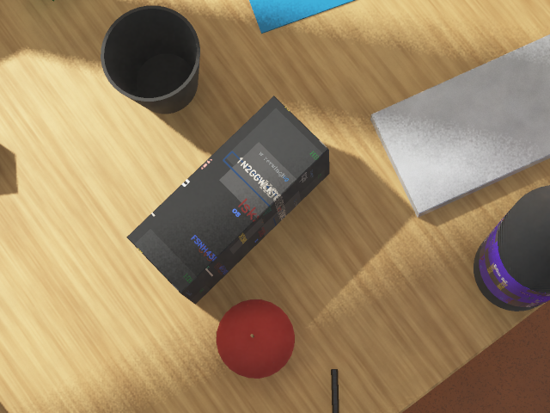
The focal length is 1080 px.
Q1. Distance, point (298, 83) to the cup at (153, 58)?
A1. 5.5 inches.

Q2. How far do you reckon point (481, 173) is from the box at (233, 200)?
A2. 9.1 inches.

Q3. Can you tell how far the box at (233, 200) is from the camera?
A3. 35.3 inches.

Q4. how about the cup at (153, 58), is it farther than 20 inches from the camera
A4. Yes.

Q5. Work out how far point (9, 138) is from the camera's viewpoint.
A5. 40.0 inches.

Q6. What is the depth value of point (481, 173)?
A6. 37.9 inches.

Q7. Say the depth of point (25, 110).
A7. 40.2 inches.

